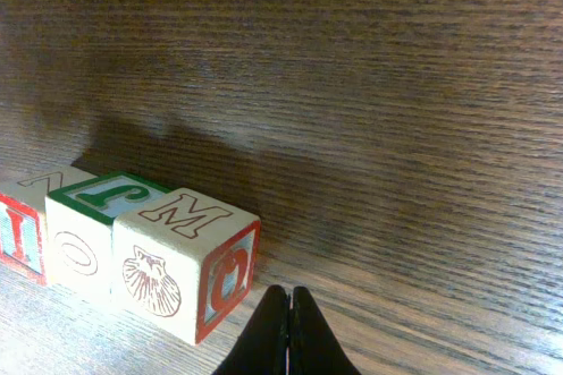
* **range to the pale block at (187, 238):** 9.7 centimetres
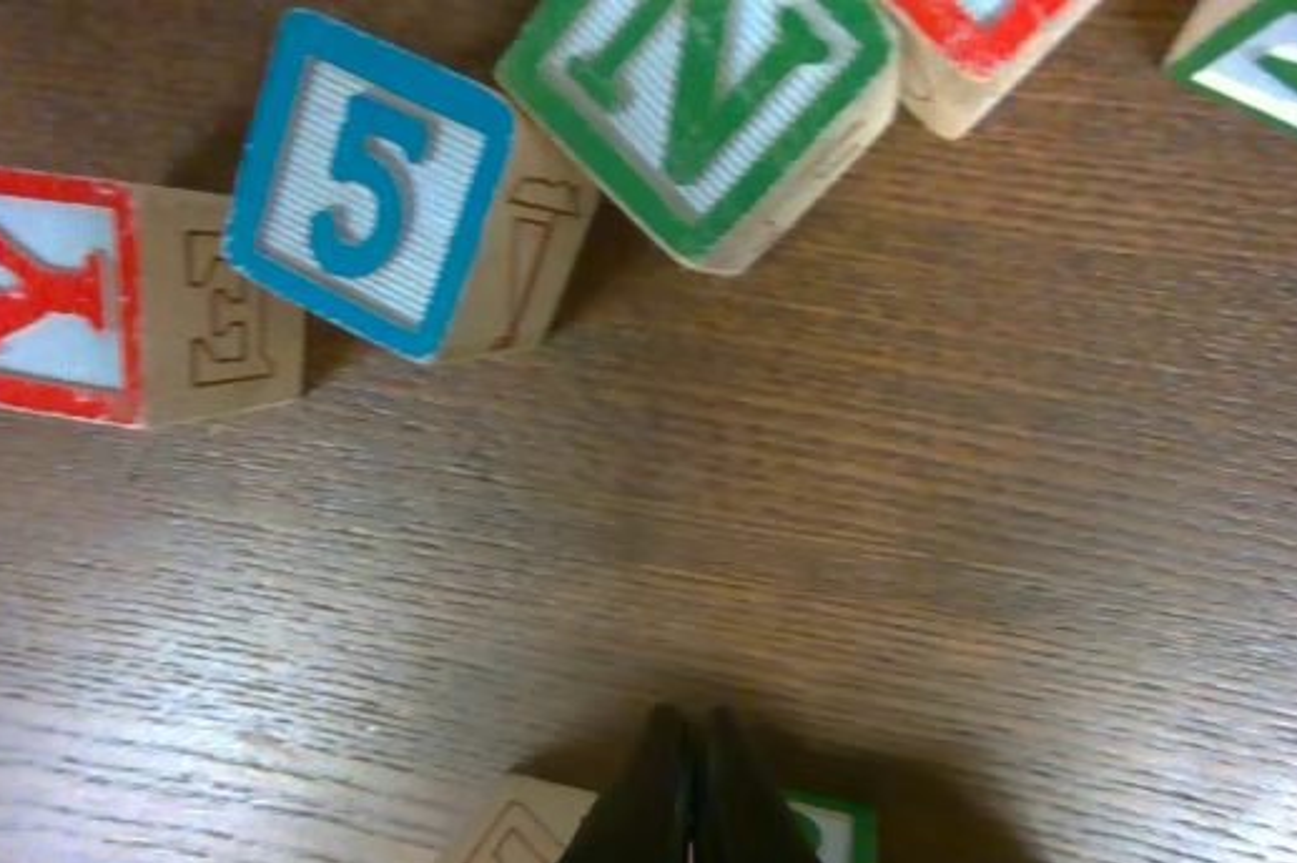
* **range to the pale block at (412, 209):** 9.0 centimetres
